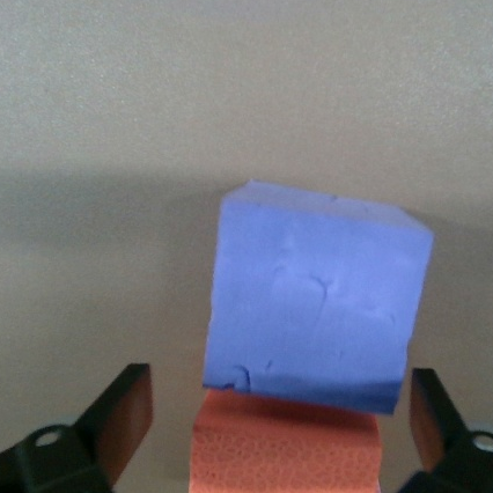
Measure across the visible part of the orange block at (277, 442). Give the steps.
Actual size ≈ 5.7 cm
Edges: (191, 442), (381, 442)
Apparent size = 381 − 191 = 190 px
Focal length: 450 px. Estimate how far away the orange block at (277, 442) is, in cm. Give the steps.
Depth = focal length × actual size ÷ apparent size = 450 × 5.7 ÷ 190 = 13.5 cm
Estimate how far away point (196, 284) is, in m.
0.190
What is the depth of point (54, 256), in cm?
19.0
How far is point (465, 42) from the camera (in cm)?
17.2
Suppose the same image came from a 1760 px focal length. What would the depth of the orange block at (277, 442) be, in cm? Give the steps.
Depth = focal length × actual size ÷ apparent size = 1760 × 5.7 ÷ 190 = 52.8 cm
